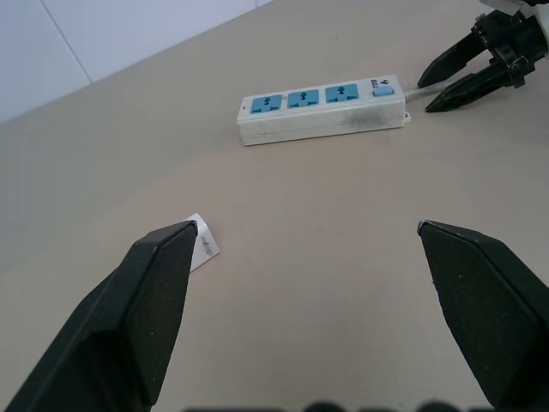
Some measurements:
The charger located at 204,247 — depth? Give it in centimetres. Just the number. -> 25.8
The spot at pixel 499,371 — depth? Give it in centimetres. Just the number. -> 6.8
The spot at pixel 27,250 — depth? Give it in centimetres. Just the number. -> 31.8
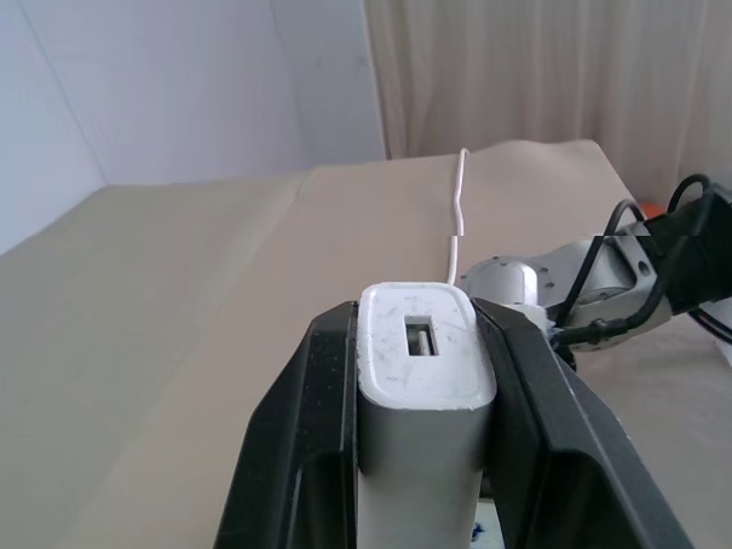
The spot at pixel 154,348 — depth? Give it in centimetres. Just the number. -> 41.6
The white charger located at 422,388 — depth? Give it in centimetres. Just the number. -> 7.1
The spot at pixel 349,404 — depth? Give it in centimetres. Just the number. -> 6.4
